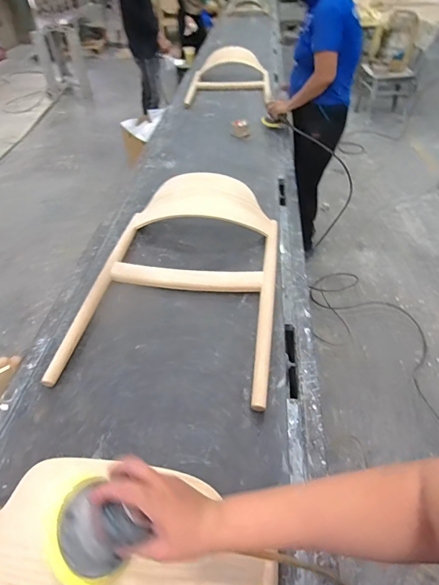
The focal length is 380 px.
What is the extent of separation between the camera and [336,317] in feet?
6.423

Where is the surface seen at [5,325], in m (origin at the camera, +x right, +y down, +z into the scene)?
(-1.124, 0.172, 1.994)

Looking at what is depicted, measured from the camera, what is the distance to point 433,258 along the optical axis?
7.326 ft

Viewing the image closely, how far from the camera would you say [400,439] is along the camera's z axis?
4.837ft

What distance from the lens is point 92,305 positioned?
3.359ft

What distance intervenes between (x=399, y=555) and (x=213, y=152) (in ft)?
5.623

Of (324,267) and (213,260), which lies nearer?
(213,260)

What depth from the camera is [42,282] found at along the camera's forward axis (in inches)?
89.59

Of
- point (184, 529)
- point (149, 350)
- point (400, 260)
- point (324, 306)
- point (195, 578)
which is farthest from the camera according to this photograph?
point (400, 260)

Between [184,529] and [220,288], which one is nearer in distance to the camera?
[184,529]

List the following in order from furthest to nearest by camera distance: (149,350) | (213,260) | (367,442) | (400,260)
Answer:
(400,260), (367,442), (213,260), (149,350)

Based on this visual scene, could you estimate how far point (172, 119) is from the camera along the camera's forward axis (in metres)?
2.172

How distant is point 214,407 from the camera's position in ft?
2.717

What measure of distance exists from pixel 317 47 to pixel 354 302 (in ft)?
4.007

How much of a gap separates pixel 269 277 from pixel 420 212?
6.193 ft

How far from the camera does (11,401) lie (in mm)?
846

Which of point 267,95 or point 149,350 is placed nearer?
point 149,350

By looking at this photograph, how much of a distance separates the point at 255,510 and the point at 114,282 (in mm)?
811

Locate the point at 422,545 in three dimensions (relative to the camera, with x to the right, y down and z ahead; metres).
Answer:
(0.186, 0.232, 0.348)

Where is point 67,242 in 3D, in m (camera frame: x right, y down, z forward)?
(-1.030, -0.339, 2.576)

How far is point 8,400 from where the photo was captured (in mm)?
853

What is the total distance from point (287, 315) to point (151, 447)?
1.578 feet

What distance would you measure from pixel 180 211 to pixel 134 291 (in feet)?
1.241
